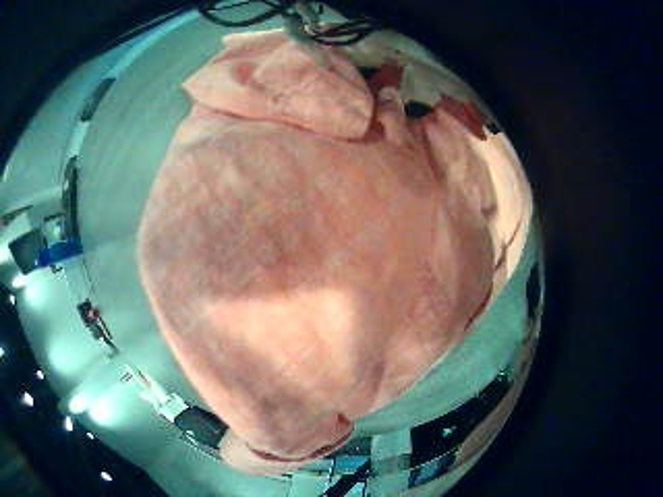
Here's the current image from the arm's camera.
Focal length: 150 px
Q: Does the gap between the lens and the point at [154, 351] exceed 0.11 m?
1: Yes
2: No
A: 1: Yes
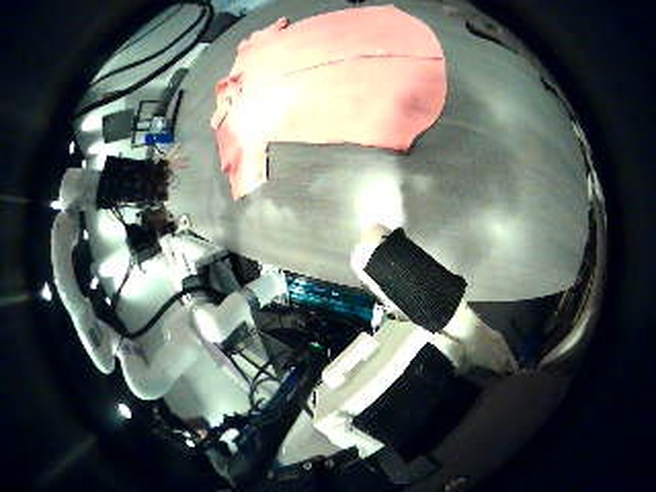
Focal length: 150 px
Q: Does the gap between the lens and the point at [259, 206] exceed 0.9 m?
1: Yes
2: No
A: 2: No
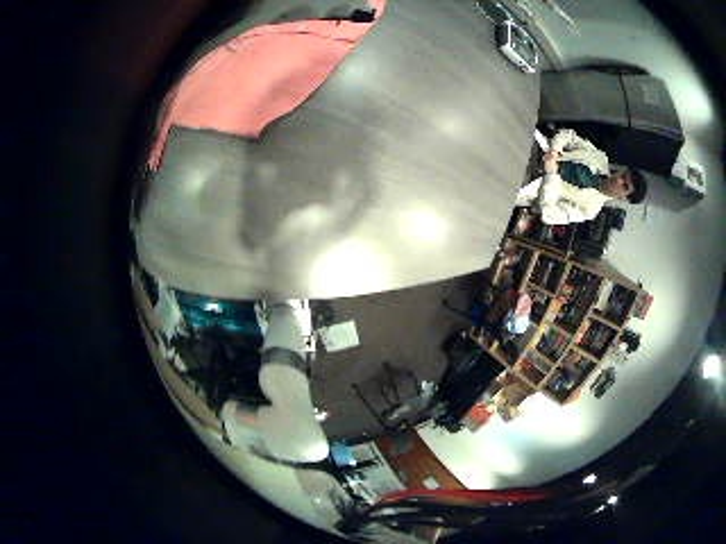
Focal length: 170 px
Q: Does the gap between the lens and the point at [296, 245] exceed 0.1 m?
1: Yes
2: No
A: 1: Yes
